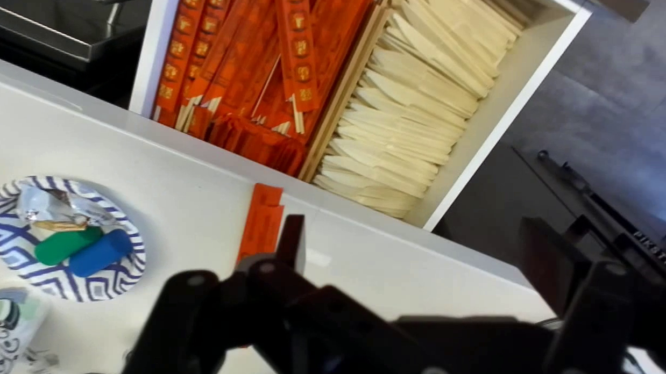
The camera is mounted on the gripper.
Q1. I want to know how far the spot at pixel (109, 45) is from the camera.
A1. The spot at pixel (109, 45) sits about 16.2 inches away.

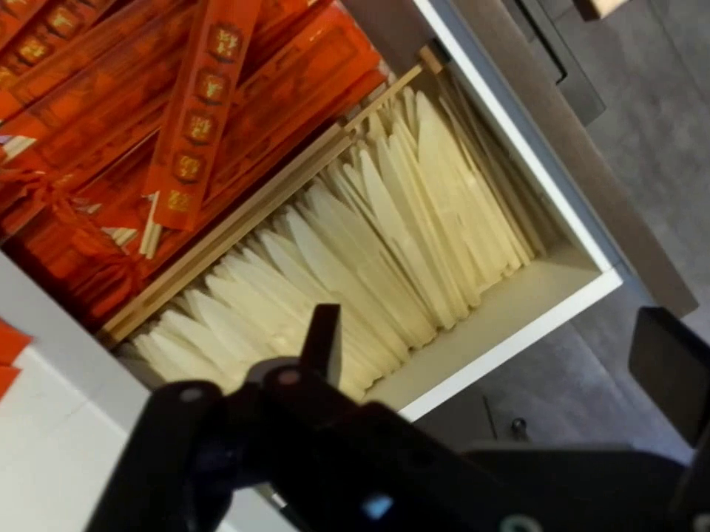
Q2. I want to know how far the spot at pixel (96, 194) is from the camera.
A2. The spot at pixel (96, 194) sits about 15.1 inches away.

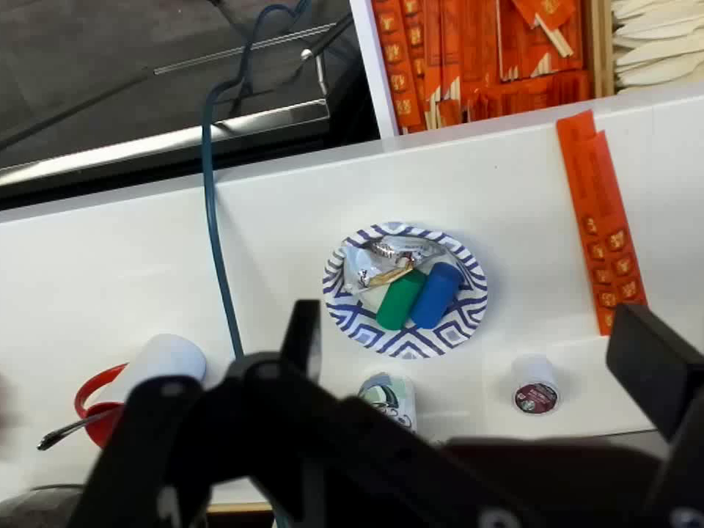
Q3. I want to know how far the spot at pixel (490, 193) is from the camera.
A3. The spot at pixel (490, 193) sits about 18.2 inches away.

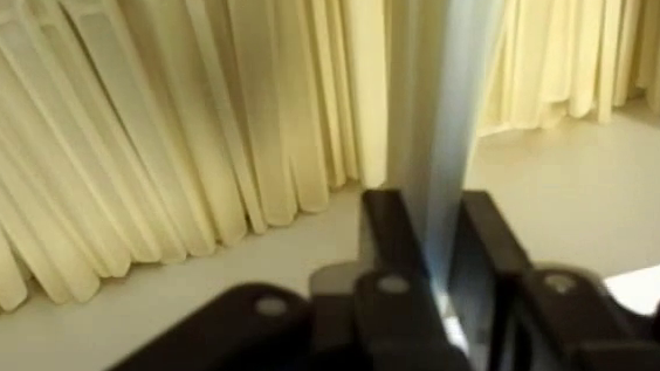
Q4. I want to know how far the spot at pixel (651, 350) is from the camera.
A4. The spot at pixel (651, 350) sits about 4.3 inches away.

